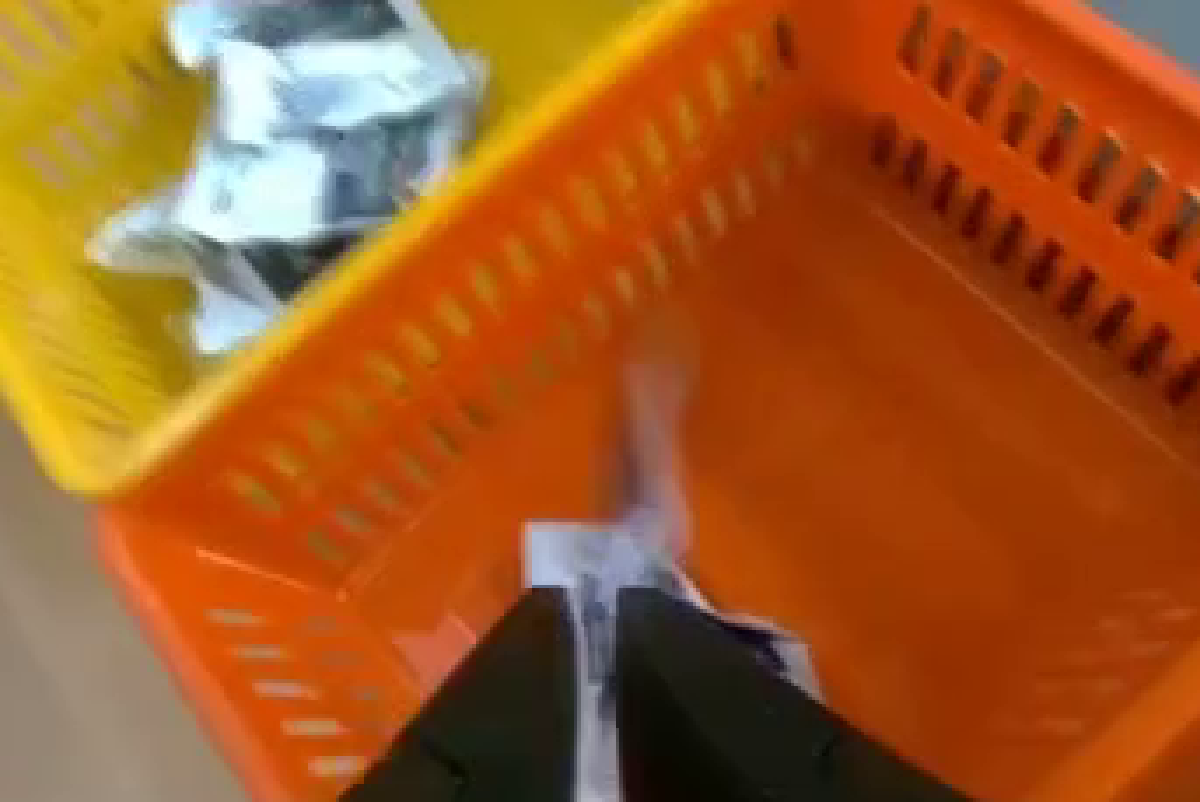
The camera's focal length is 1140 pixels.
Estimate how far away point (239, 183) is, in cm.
21.6
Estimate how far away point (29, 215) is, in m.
0.232
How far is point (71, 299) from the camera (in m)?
0.215
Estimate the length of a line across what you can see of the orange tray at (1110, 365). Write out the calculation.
True size: about 11.3 cm
Edge pixels: (513, 162), (1129, 789)
Size in the image = sqrt((1129 - 513)^2 + (789 - 162)^2) = 879 px
